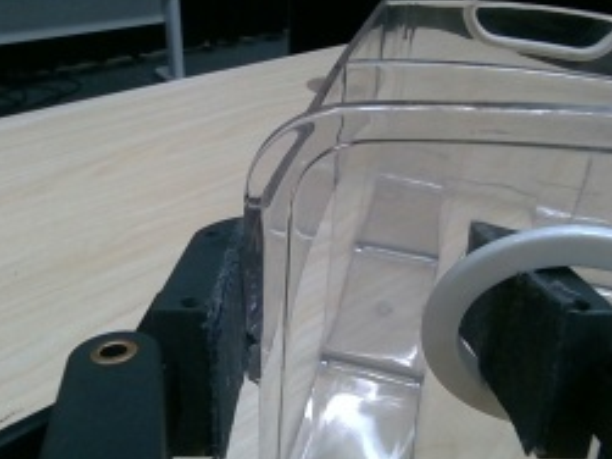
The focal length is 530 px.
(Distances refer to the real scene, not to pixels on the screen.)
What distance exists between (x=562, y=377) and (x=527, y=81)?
0.523 feet

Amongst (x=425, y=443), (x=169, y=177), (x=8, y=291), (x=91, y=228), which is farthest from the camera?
(x=169, y=177)

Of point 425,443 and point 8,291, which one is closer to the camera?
point 425,443

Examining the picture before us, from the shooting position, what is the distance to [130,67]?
217.4cm

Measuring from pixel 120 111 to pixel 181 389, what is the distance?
368mm

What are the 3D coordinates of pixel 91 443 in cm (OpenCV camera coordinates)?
(-2.2, 2.2, 5.3)

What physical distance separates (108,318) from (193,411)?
0.554ft

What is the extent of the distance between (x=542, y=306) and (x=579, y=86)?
6.21 inches

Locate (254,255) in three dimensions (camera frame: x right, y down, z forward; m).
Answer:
(-0.009, 0.004, 0.090)

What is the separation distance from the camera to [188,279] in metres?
0.081

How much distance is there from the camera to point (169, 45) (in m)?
1.969

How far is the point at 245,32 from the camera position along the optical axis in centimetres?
232.8

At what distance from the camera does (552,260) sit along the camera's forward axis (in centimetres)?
7.3

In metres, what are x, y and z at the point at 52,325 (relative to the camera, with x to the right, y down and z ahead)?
(-0.107, 0.041, 0.223)

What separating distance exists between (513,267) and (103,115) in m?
0.375

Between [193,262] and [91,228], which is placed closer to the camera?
[193,262]

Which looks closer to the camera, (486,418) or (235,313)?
(235,313)

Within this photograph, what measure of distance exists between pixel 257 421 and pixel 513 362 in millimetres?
132

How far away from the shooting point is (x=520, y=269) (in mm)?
75

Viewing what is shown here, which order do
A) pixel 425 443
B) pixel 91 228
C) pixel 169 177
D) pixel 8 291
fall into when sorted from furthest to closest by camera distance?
pixel 169 177 > pixel 91 228 > pixel 8 291 > pixel 425 443

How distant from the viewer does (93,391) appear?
6.1 centimetres

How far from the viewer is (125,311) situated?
0.763 ft

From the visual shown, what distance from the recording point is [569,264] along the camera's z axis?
7.2cm
